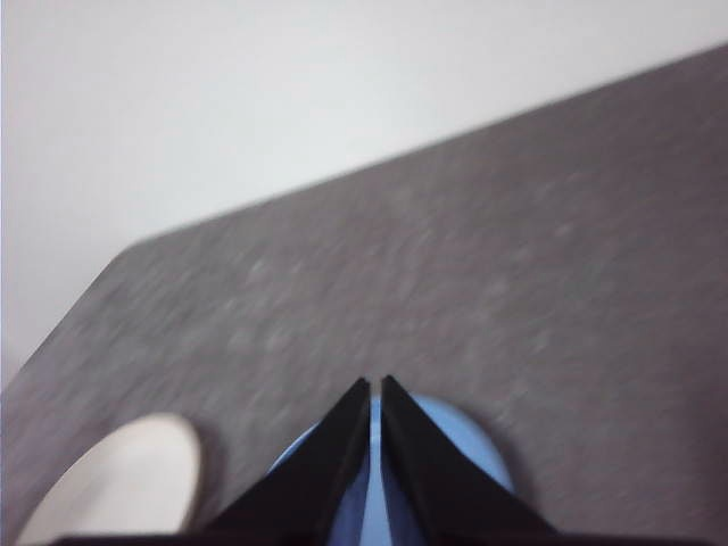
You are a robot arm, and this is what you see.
Operator: Lateral offset, tool tip to the white plate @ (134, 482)?
1) left 0.221m
2) right 0.221m
Robot: 1
Operator: In image space from the wrist cam, does the gripper go up or down toward the white plate?
1) up
2) down
Robot: 2
Operator: How far does the hand have to reach forward to get level with the white plate?
1) 0.682m
2) 0.429m
3) 0.271m
Robot: 3
